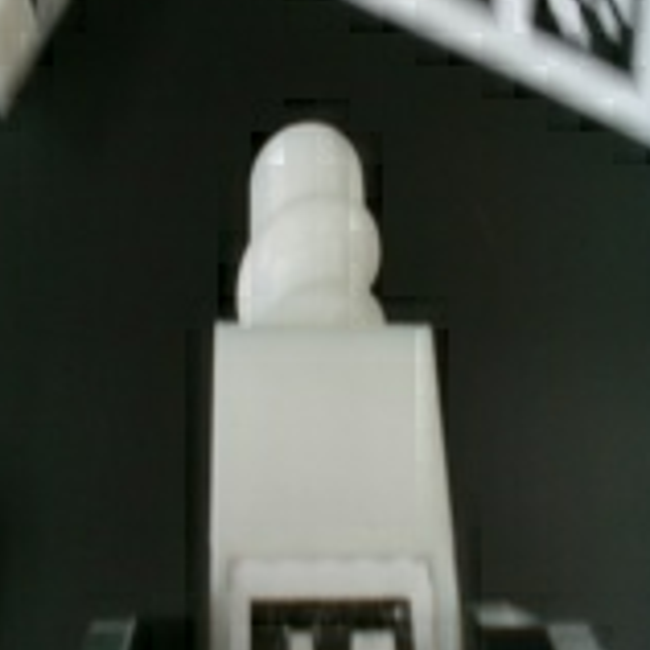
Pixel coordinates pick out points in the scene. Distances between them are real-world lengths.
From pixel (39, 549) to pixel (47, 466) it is 1.5cm.
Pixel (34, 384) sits 21.4cm from the camera.
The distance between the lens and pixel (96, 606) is 20.7cm.
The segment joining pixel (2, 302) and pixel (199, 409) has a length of 7.0cm.
